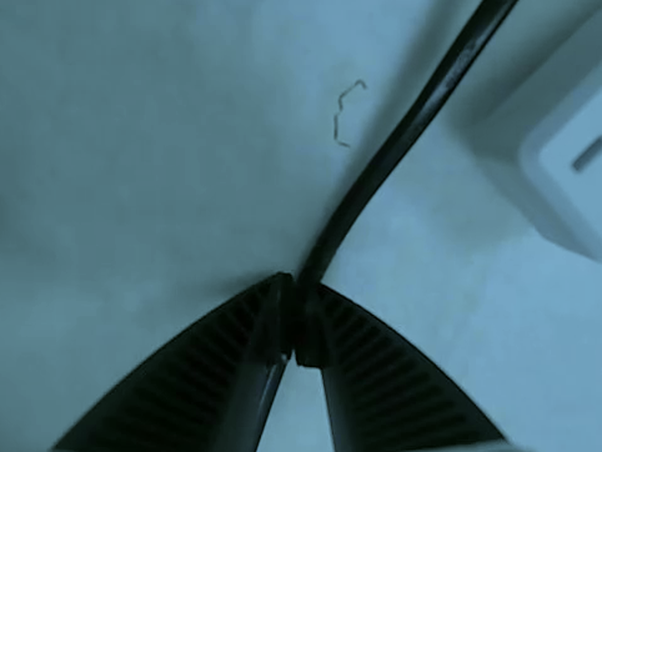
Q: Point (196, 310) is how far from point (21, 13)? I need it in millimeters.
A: About 66 mm apart.
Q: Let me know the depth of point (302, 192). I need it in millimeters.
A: 115 mm from the camera.
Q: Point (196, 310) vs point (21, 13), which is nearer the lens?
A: That would be point (21, 13).
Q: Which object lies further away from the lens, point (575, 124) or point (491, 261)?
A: That's point (491, 261).
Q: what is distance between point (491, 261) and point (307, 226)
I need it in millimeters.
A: Estimated: 41 mm.
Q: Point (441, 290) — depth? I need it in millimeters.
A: Looks like 123 mm.
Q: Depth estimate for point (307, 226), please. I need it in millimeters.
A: Roughly 117 mm from the viewpoint.
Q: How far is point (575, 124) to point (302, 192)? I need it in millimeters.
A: Best guess: 52 mm.
